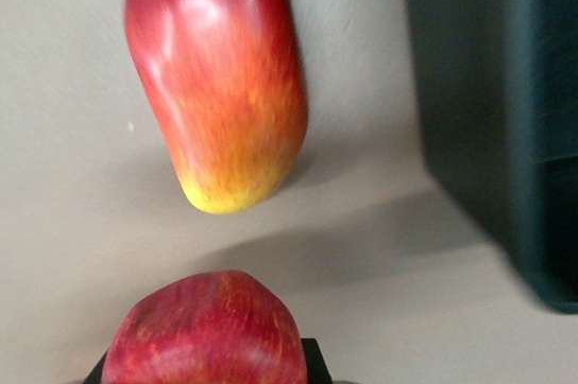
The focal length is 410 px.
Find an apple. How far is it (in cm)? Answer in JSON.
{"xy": [203, 376], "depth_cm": 11.2}
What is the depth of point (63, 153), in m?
0.208
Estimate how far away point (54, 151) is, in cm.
20.7
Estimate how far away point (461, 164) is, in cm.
14.6
